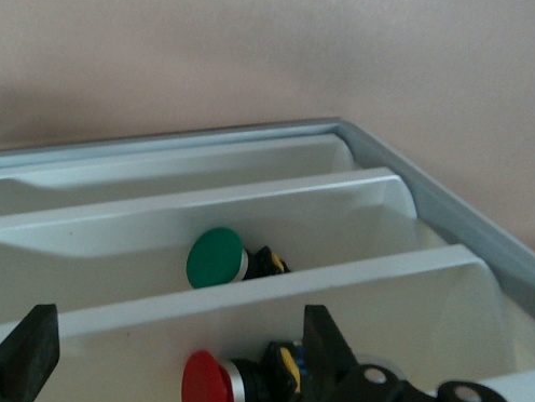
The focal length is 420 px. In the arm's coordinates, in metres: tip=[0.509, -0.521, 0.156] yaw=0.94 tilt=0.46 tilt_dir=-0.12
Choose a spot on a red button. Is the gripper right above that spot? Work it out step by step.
Red button: at (206, 383)
Going straight down, the gripper lands at: (176, 308)
Offset right in the picture ≈ 0.008 m
Offset up in the picture ≈ -0.034 m
Picture right, in the arm's axes = (cos(yaw), sin(yaw)) = (cos(0.94), sin(0.94)) = (0.590, 0.808)
Picture up, in the arm's axes = (-sin(yaw), cos(yaw)) = (-0.808, 0.590)
Move = offset right × picture right + offset up × picture up = 0.008 × (0.590, 0.808) + (-0.034) × (-0.808, 0.590) = (0.032, -0.014) m
New position = tip + move = (0.509, -0.521) + (0.032, -0.014) = (0.541, -0.535) m
Length of the move = √(0.032² + (-0.014)²) = 0.035 m
Lined up (within 0.02 m)? 0.035 ≥ 0.02, so no
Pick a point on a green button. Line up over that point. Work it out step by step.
Green button: at (213, 264)
Going straight down, the gripper lands at: (176, 308)
Offset right in the picture ≈ 0.027 m
Offset up in the picture ≈ -0.022 m (measured in the arm's xy plane; from this camera angle, the point appears above the landing spot)
Picture right, in the arm's axes = (cos(yaw), sin(yaw)) = (cos(0.94), sin(0.94)) = (0.590, 0.808)
Picture up, in the arm's axes = (-sin(yaw), cos(yaw)) = (-0.808, 0.590)
Move = offset right × picture right + offset up × picture up = 0.027 × (0.590, 0.808) + (-0.022) × (-0.808, 0.590) = (0.034, 0.009) m
New position = tip + move = (0.509, -0.521) + (0.034, 0.009) = (0.543, -0.512) m
Length of the move = √(0.034² + 0.009²) = 0.035 m
Lined up before moving (within 0.02 m)? 0.035 ≥ 0.02, so no
